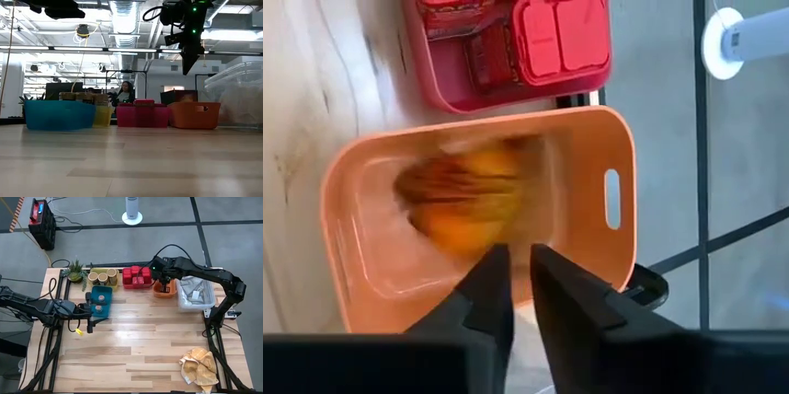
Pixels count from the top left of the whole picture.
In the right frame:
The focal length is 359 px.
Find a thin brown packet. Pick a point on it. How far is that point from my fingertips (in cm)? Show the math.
Where the fingertips would meet: at (524, 260), depth ≈ 10.9 cm
Thin brown packet: at (465, 202), depth ≈ 26.0 cm
Forward = object depth − fingertip depth = 26.0 − 10.9 = 15.1 cm
Right of the fingertips ≈ -2.8 cm
Down from the fingertips ≈ -1.6 cm
Total distance = √(forward² + right² + down²) = √(15.1² + (-2.8)² + (-1.6)²) = 15.4 cm
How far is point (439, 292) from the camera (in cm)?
26.7
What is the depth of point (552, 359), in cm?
8.7
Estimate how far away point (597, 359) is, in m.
0.060
